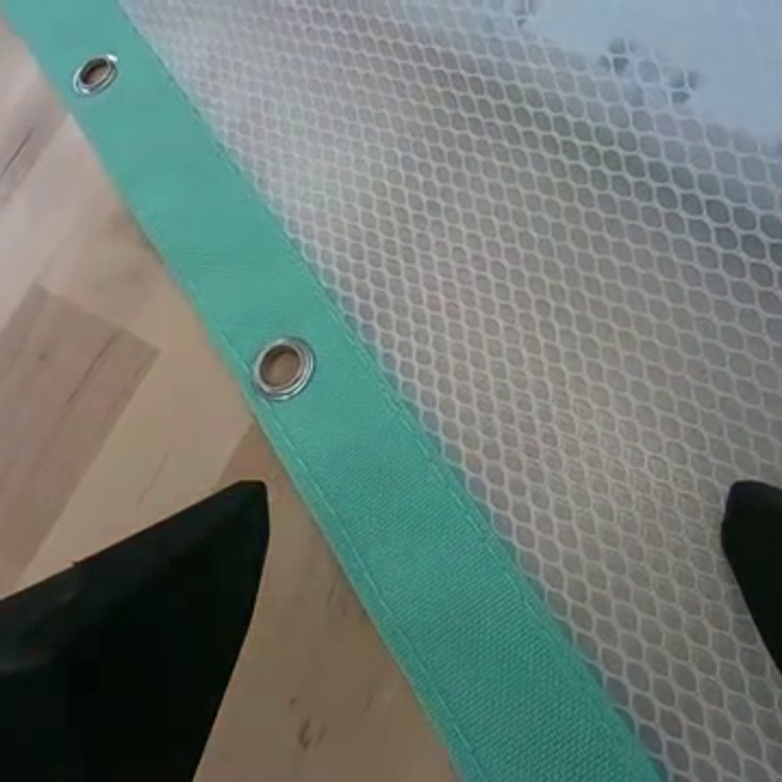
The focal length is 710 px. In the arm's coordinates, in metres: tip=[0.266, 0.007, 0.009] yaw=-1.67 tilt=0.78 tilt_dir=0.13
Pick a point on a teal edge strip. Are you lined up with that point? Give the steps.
Teal edge strip: at (526, 720)
Where the gripper would land if lowered vertically: (502, 550)
Gap right in the picture ≈ 0.003 m
Gap up in the picture ≈ -0.029 m
Picture right, in the arm's axes = (cos(yaw), sin(yaw)) = (cos(-1.67), sin(-1.67)) = (-0.099, -0.995)
Picture up, in the arm's axes = (-sin(yaw), cos(yaw)) = (0.995, -0.099)
Move = gap right × picture right + gap up × picture up = 0.003 × (-0.099, -0.995) + (-0.029) × (0.995, -0.099) = (-0.029, 0.000) m
New position = tip + move = (0.266, 0.007) + (-0.029, 0.000) = (0.237, 0.007) m
Distance to move = √((-0.029)² + 0.000²) = 0.029 m
Lined up (within 0.02 m)? 0.029 ≥ 0.02, so no
